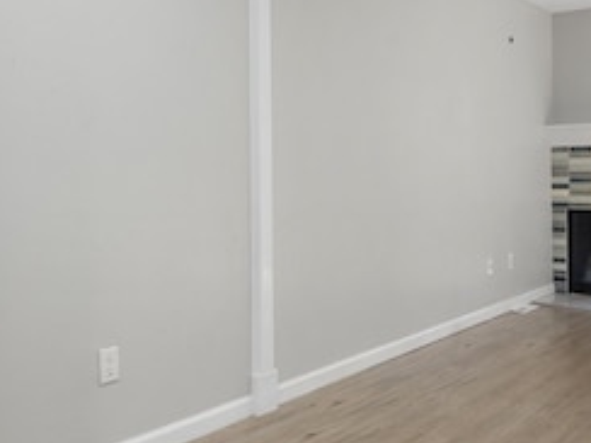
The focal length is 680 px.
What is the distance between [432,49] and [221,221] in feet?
6.57

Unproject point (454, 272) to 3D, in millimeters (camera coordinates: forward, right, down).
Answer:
(4407, 1066, 331)

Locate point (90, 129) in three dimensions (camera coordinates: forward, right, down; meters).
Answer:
(2.48, -0.70, -0.33)

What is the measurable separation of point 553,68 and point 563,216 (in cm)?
128

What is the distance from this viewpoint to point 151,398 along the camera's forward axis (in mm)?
2704

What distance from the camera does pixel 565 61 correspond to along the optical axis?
5.47 m

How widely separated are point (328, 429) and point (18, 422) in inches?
46.0

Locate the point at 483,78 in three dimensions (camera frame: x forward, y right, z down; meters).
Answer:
(4.65, 1.35, -1.02)

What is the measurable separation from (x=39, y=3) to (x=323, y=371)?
208 cm

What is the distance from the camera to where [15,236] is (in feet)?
7.61

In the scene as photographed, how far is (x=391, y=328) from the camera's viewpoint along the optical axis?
3883 millimetres

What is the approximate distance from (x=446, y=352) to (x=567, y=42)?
10.1 ft

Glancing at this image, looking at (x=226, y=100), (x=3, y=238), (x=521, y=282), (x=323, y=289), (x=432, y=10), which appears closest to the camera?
(x=3, y=238)

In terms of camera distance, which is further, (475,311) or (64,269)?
(475,311)

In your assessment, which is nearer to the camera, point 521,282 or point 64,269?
point 64,269

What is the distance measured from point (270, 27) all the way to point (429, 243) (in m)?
1.79

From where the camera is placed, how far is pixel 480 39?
462 cm

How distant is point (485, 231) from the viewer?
4.71 m

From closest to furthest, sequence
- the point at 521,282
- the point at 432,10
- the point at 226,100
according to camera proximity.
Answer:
the point at 226,100 → the point at 432,10 → the point at 521,282

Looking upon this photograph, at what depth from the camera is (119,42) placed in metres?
2.54

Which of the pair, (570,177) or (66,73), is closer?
(66,73)

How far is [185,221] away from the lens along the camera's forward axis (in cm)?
279

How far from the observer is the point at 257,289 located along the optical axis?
3046 millimetres
